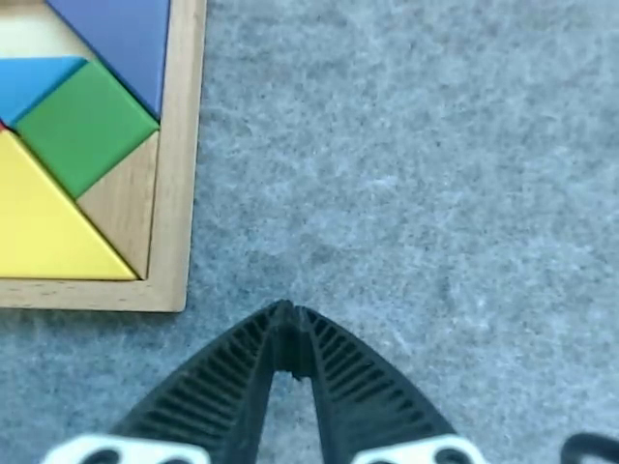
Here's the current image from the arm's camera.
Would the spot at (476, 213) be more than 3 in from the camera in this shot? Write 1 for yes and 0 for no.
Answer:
1
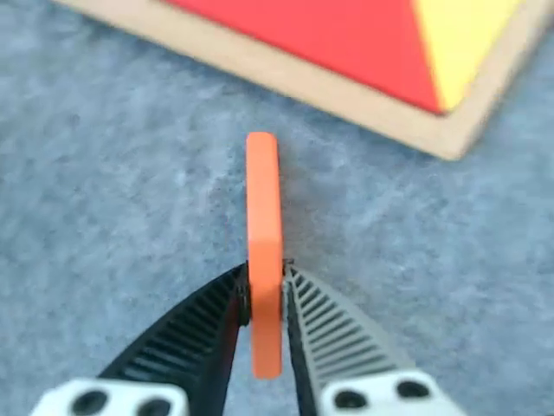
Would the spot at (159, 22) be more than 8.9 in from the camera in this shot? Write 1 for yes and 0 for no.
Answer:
0
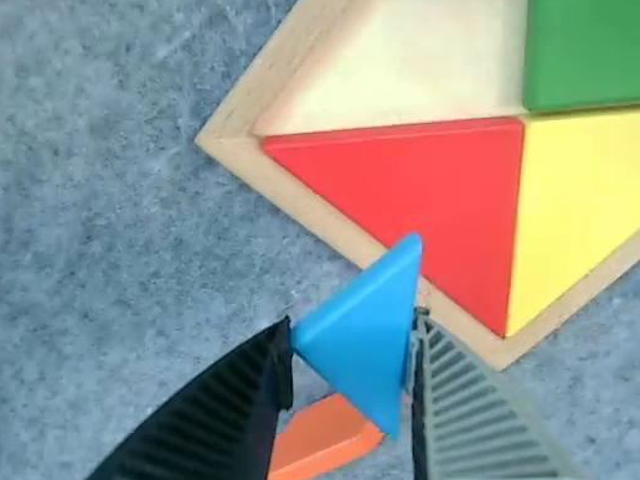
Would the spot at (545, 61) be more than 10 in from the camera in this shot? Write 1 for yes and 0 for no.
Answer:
0
